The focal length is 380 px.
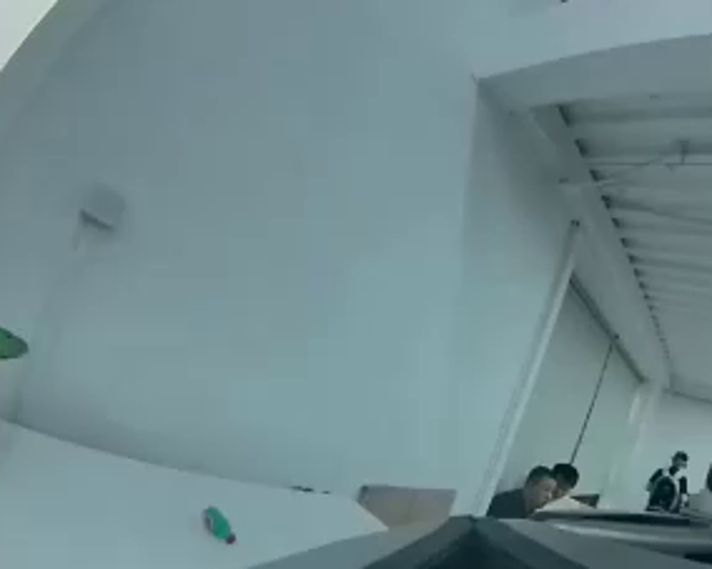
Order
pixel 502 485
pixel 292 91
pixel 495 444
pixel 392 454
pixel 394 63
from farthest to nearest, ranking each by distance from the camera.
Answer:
1. pixel 502 485
2. pixel 495 444
3. pixel 392 454
4. pixel 394 63
5. pixel 292 91

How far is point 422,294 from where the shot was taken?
1.411 m

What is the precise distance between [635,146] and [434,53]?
1.133 meters

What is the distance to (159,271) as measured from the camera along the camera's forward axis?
927 mm

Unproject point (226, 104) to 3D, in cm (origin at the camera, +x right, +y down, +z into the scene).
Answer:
(-34.4, -46.1, 96.9)

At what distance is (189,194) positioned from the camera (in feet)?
3.111

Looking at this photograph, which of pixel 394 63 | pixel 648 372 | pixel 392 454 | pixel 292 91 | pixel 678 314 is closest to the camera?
pixel 292 91

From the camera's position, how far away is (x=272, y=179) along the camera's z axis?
3.479ft

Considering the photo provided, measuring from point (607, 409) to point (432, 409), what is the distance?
3062 mm

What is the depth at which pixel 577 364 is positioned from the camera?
2.699 metres

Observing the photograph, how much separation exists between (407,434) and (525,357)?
0.891 metres

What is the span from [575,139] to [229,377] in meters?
1.945

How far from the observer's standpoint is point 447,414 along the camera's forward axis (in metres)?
1.568

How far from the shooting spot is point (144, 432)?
91.7 cm

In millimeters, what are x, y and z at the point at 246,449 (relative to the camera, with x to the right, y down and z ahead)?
(-338, 473, 1076)

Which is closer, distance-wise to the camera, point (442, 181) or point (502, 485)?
point (442, 181)

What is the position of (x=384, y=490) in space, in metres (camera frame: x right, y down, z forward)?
(0.083, 0.815, 1.382)

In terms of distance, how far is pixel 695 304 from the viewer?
2326 millimetres

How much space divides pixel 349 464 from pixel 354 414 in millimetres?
194

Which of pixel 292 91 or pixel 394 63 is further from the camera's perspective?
pixel 394 63

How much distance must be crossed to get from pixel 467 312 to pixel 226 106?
3.808 feet

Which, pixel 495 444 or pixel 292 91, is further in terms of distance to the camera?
pixel 495 444

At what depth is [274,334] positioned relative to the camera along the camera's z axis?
3.634 ft
